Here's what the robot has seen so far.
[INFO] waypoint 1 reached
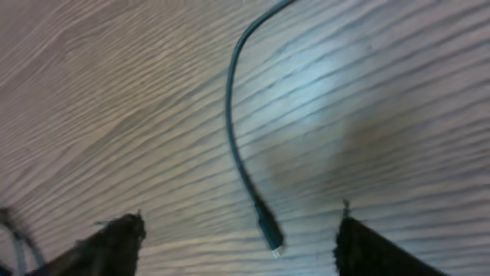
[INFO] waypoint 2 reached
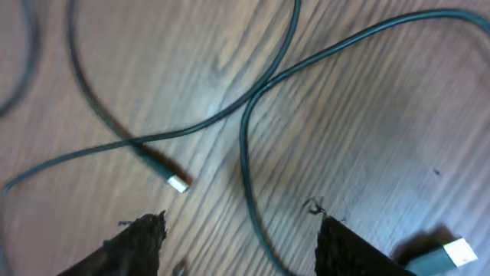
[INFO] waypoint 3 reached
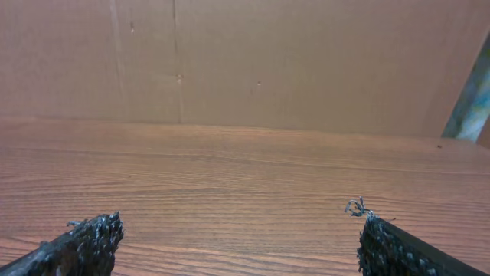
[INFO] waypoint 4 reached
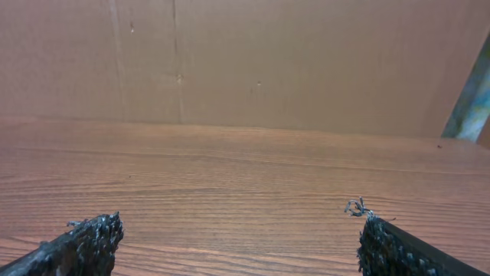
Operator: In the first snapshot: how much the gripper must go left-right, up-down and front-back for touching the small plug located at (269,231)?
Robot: 20 millimetres to the right; 70 millimetres down; 67 millimetres forward
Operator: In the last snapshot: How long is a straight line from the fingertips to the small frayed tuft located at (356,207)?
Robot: 338 millimetres
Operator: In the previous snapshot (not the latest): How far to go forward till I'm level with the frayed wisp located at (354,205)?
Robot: 231 millimetres
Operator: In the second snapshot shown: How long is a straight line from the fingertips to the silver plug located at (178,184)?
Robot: 83 millimetres
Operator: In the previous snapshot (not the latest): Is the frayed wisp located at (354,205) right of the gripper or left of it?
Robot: Right
